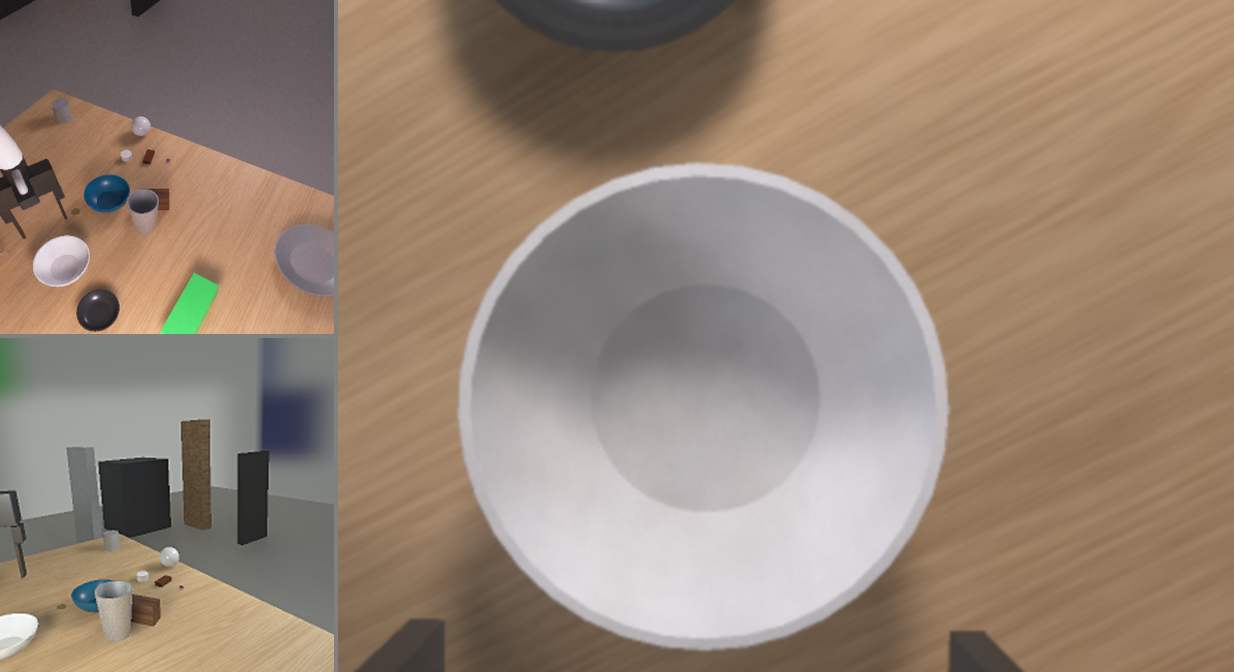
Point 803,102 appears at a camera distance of 28.3 cm.
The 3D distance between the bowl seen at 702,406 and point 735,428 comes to 1.1 cm.
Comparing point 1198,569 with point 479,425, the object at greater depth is point 1198,569.
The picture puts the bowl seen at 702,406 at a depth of 28.1 cm.
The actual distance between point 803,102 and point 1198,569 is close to 17.3 cm.
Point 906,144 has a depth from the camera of 28.5 cm.
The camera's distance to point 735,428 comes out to 28.1 cm.
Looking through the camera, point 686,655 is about 28.7 cm away.
